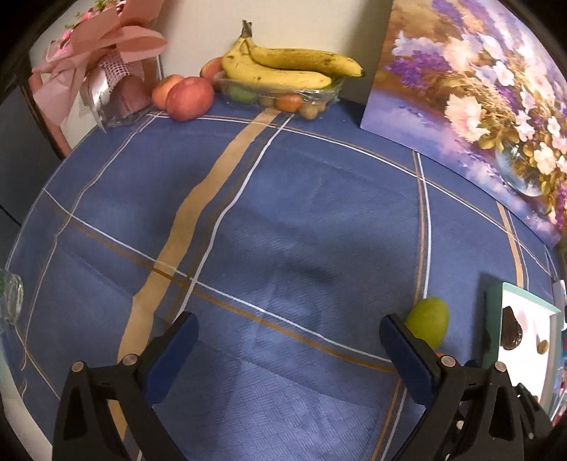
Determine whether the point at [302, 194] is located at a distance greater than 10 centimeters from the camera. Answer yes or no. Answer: Yes.
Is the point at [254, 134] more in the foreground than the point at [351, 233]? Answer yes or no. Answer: No.
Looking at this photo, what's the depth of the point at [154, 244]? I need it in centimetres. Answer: ~17.6 centimeters.
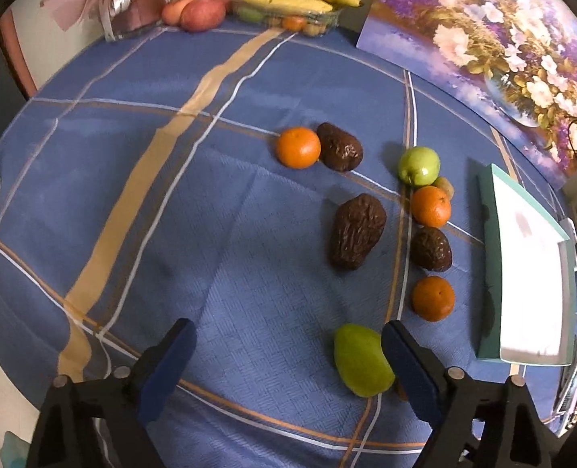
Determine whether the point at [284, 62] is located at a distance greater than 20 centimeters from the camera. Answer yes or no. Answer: Yes.
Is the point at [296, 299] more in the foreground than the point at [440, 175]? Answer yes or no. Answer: Yes.
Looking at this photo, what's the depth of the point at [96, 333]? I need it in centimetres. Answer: ~12.5 centimeters.
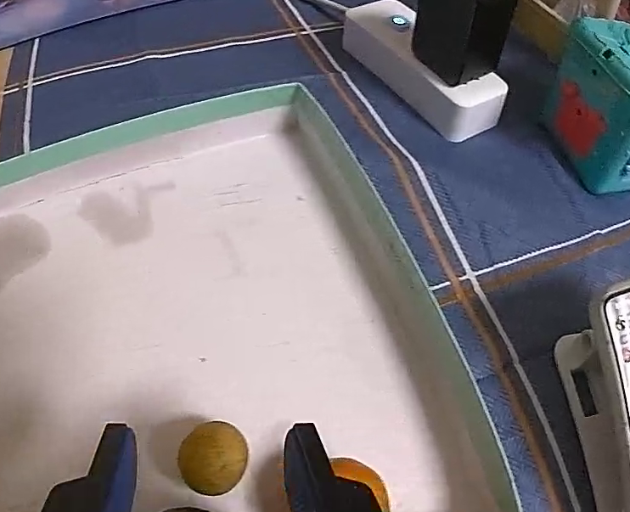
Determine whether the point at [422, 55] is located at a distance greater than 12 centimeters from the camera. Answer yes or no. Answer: Yes.
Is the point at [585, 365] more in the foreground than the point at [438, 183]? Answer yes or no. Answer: Yes.
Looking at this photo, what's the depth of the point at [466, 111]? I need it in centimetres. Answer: ~28.4 centimeters.
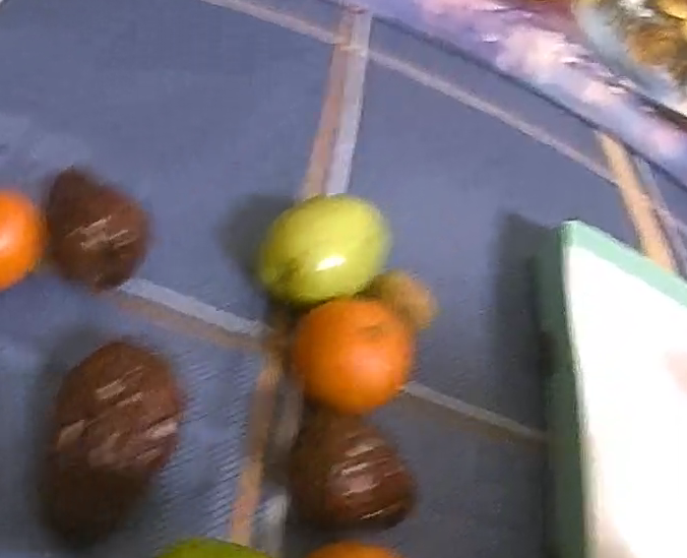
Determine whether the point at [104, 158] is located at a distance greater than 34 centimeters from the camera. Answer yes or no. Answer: No.
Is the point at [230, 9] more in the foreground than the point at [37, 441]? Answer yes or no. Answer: No.
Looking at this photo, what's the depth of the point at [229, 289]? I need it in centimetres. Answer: ~22.1 centimeters.
